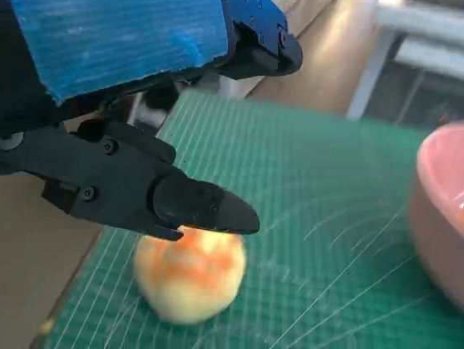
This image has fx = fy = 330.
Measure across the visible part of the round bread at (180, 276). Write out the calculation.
True size ≈ 7.4 cm
Edge pixels: (134, 276), (243, 276)
Apparent size = 243 − 134 = 109 px
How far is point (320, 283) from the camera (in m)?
0.26
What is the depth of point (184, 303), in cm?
20.2
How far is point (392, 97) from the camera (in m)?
1.17
